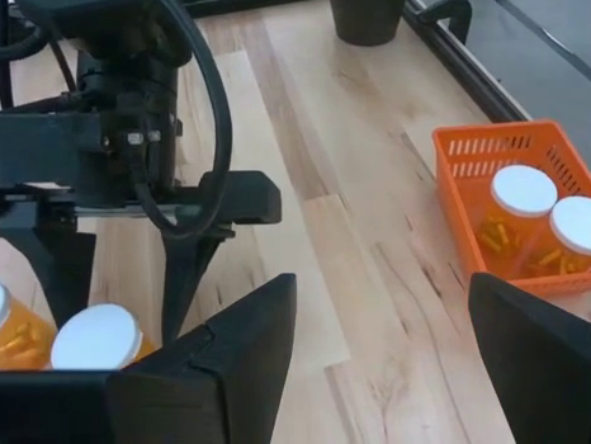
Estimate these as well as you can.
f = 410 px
To put a marker next to the white cap at x=587, y=227 on the side farthest from the bottle at x=103, y=341, should it go on the left or right of the white cap at x=587, y=227 in the photo? right
If you stuck a marker halfway between the white cap at x=587, y=227 and the bottle at x=103, y=341, which side of the marker would the white cap at x=587, y=227 be on, left or right? right
Reading the picture as a north-up map, is the white cap at x=587, y=227 further north than the bottle at x=103, y=341? yes
Pushed sideways the long way to the frame's border, which border does the basket at x=477, y=147 hit, left or right? left
